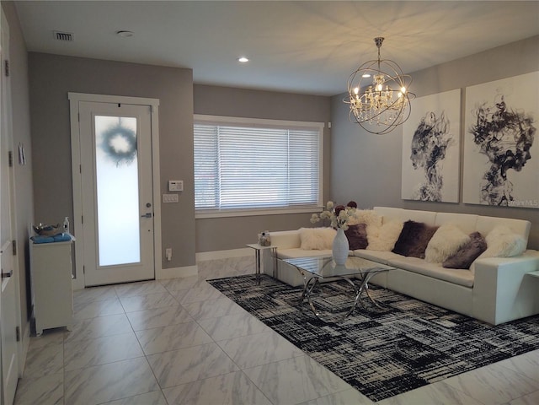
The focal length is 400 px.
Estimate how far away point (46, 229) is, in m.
3.703
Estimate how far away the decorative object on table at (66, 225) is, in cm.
405.1
